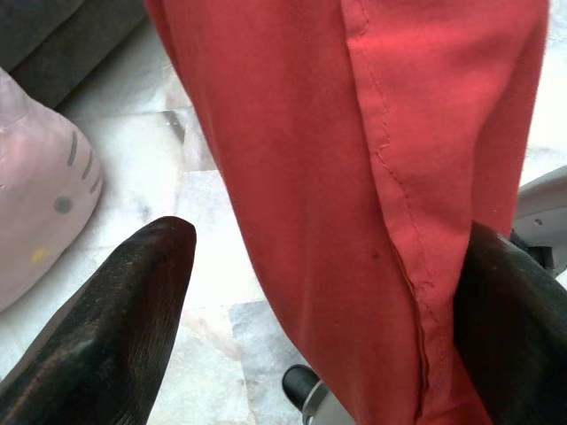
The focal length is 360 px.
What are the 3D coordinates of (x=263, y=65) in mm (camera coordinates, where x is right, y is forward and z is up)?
(-5, 86, 35)

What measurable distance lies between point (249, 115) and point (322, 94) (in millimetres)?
27

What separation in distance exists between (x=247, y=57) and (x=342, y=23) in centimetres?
2.9

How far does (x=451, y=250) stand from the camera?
0.071 meters

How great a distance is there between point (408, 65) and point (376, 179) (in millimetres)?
22

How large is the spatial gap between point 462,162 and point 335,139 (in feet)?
0.083

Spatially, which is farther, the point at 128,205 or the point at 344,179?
the point at 128,205

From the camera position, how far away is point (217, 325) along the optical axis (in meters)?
0.660

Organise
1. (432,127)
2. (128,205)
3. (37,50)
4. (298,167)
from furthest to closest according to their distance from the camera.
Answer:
(128,205) > (37,50) > (298,167) > (432,127)

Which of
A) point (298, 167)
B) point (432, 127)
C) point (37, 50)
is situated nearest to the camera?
point (432, 127)

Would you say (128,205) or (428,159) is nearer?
(428,159)

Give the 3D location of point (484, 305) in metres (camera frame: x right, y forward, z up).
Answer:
(0.039, 0.069, -0.018)

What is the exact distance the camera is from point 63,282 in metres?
0.706

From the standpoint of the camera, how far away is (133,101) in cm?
83.2

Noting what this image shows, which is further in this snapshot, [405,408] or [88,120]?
[88,120]

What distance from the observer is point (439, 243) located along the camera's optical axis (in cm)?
7.1

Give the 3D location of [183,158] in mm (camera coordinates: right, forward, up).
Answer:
(-219, 781, 116)

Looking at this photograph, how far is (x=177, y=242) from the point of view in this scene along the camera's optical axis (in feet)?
0.283

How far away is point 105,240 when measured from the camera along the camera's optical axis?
2.392ft

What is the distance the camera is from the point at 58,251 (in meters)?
0.641

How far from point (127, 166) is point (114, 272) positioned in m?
0.785

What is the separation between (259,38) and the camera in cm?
8.4

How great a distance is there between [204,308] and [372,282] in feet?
2.094
